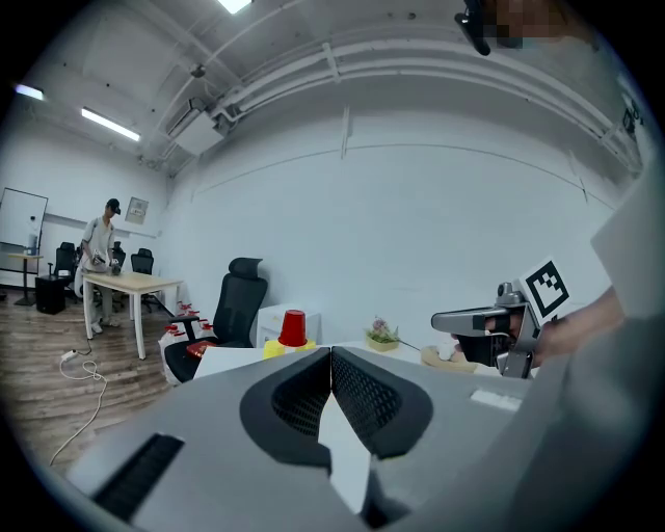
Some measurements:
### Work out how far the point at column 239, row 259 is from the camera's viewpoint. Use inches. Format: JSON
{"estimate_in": 47.5}

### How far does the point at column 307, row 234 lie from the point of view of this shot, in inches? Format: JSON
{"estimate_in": 46.4}

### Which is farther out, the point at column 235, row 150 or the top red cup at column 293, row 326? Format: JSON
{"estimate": "point at column 235, row 150"}

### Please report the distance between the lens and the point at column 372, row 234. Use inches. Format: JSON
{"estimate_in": 39.9}

